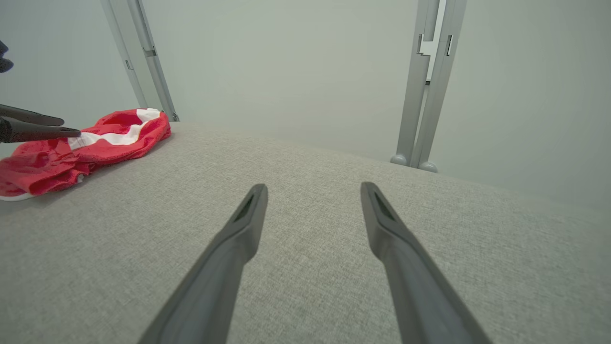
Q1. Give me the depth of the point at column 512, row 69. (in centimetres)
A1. 39.7 cm

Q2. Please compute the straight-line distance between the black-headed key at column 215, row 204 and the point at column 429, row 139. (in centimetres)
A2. Black-headed key not visible

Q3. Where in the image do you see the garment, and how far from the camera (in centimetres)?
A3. column 95, row 144, 32.7 cm

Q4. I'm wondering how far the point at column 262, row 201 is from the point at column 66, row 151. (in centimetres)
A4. 38.7 cm

